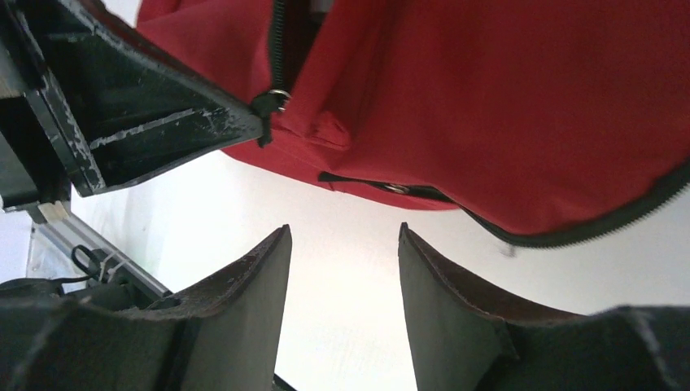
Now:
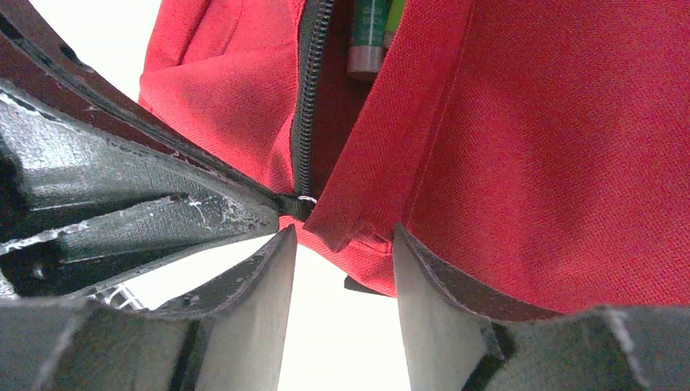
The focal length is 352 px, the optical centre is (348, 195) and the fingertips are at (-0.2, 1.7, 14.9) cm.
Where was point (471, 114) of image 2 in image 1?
[408, 20]
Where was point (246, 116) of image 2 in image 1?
[229, 47]
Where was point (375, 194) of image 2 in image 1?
[335, 88]
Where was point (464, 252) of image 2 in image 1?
[400, 131]
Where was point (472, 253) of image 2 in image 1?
[406, 131]
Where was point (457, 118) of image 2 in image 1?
[398, 24]
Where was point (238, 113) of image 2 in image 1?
[222, 46]
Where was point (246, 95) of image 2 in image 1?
[227, 31]
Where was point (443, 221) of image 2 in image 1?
[386, 108]
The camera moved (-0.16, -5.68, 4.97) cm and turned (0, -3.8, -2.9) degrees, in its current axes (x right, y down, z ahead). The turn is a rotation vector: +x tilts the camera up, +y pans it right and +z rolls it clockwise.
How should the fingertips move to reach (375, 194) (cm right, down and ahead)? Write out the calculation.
In image 1: (335, 88)
Lens distortion: small
Corrected for the turn = (335, 88) rotated by (0, 3.8, 2.9) degrees = (364, 88)
Parallax in y = 88 − 194 = -106 px
Pixels from centre = 88 − 195 = -107 px
Depth = (focal length × move down − pixels from centre × move ahead) ÷ parallax = (352 × (-5.68) − (-107) × 4.97) ÷ (-106) = (-1999.36 − (-531.79)) ÷ (-106) = -1467.57 ÷ (-106) = 13.8 cm
Right of the camera = (x − centre x) × depth ÷ focal length = (375 − 348) × 13.8 ÷ 352 = 1.1 cm
Down from the camera = (y − centre y) × depth ÷ focal length = (194 − 195) × 13.8 ÷ 352 = 0.0 cm
Offset = (right, down, depth) − fingertips = (1.1, 0.0, 13.8) − (-0.2, 1.7, 14.9) = (1.3, -1.7, -1.1) cm
Between the fingers? no
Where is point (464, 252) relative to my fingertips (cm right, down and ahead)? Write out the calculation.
In image 1: (400, 131)
Lens distortion: small
Corrected for the turn = (400, 131) rotated by (0, 3.8, 2.9) degrees = (427, 134)
Parallax in y = 134 − 252 = -118 px
Pixels from centre = 134 − 195 = -61 px
Depth = (focal length × move down − pixels from centre × move ahead) ÷ parallax = (352 × (-5.68) − (-61) × 4.97) ÷ (-118) = (-1999.36 − (-303.17)) ÷ (-118) = -1696.19 ÷ (-118) = 14.4 cm
Right of the camera = (x − centre x) × depth ÷ focal length = (464 − 348) × 14.4 ÷ 352 = 4.7 cm
Down from the camera = (y − centre y) × depth ÷ focal length = (252 − 195) × 14.4 ÷ 352 = 2.3 cm
Offset = (right, down, depth) − fingertips = (4.7, 2.3, 14.4) − (-0.2, 1.7, 14.9) = (4.9, 0.6, -0.5) cm
Between the fingers? maybe
